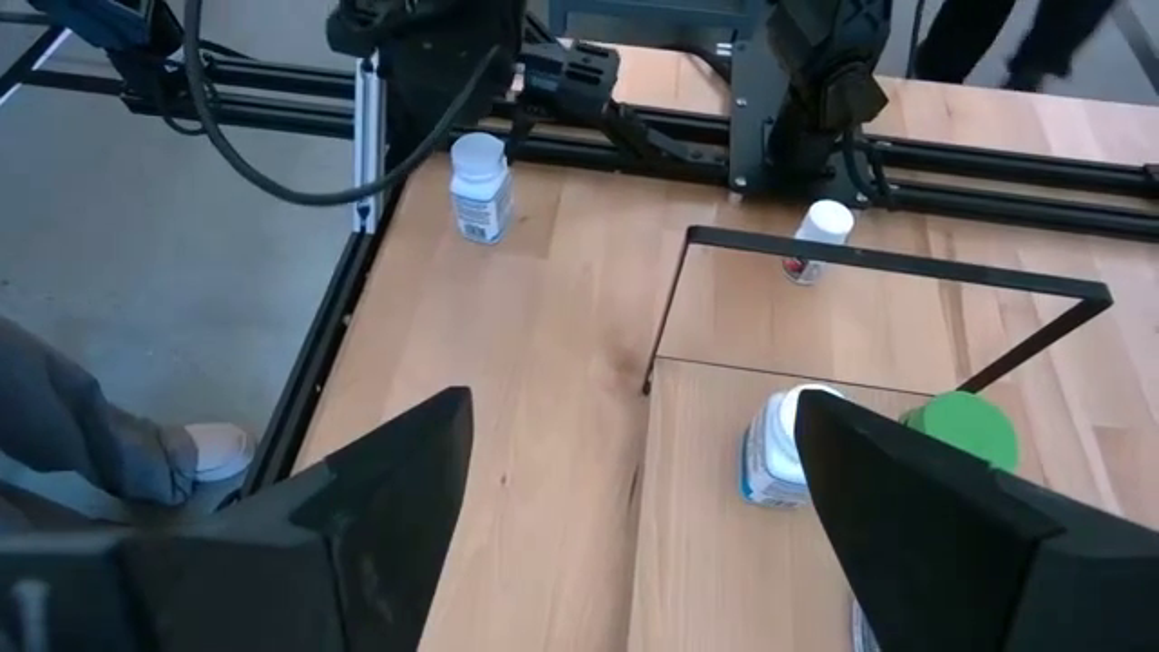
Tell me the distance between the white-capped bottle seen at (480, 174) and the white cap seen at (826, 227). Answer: 0.266 m
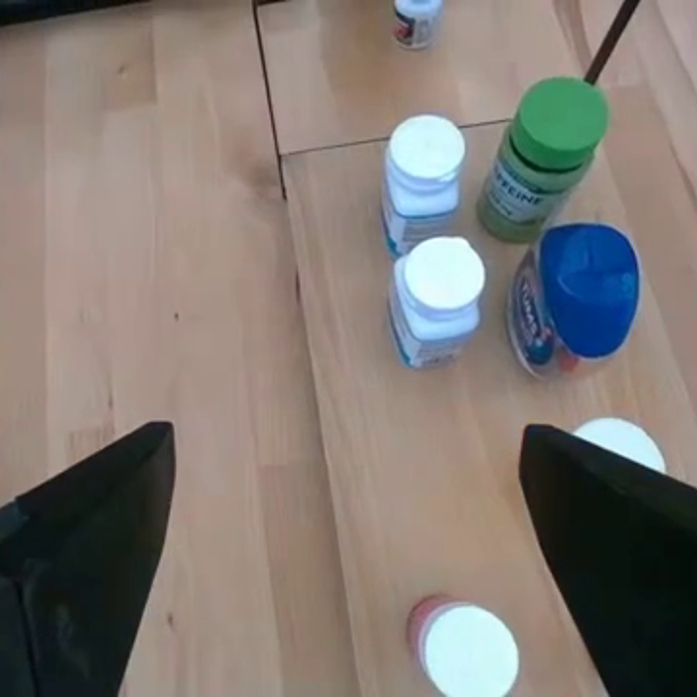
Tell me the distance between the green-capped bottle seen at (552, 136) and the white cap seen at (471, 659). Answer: 0.248 m
